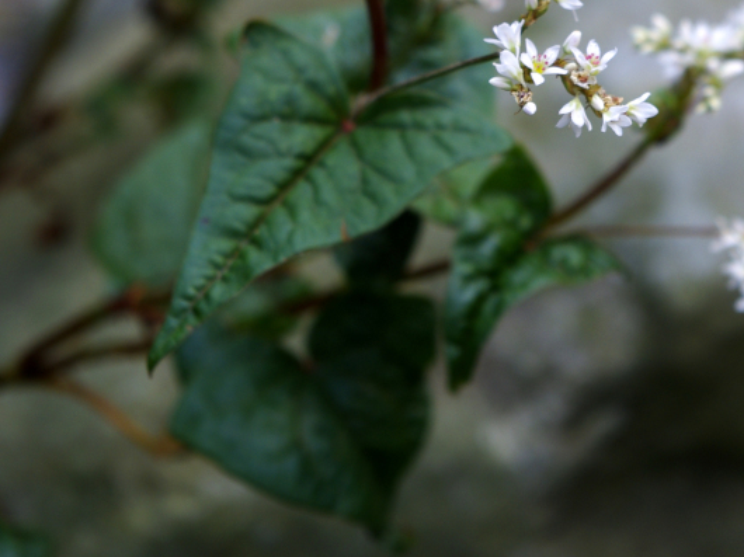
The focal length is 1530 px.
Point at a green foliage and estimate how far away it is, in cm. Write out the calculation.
Position in the image: (320, 155)
Edges: (152, 352), (465, 27)
Size in the image = √((465 - 152)² + (352 - 27)²) = 451 px
True size ≈ 7.5 cm
Depth = focal length · true size / size in the image = 1530 · 7.5 / 451 = 25.4 cm
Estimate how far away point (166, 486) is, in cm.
36.6
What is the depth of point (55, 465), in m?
0.372
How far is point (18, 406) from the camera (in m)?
0.381
